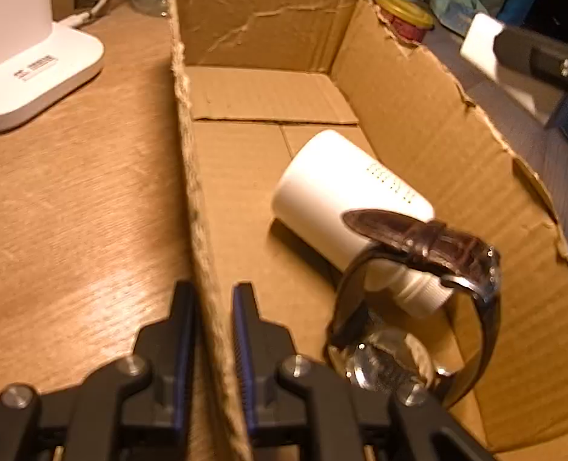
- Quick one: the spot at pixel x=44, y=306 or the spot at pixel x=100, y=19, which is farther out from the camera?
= spot at pixel x=100, y=19
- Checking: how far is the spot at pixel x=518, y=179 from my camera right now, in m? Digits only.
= 0.130
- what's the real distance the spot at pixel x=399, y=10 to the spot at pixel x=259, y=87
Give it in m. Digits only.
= 0.156
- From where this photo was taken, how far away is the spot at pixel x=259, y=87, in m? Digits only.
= 0.218
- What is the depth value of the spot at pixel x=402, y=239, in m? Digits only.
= 0.095
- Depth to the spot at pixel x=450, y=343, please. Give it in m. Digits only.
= 0.154
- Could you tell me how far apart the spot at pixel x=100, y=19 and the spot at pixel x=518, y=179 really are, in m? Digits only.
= 0.296
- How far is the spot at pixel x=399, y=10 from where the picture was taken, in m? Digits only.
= 0.263
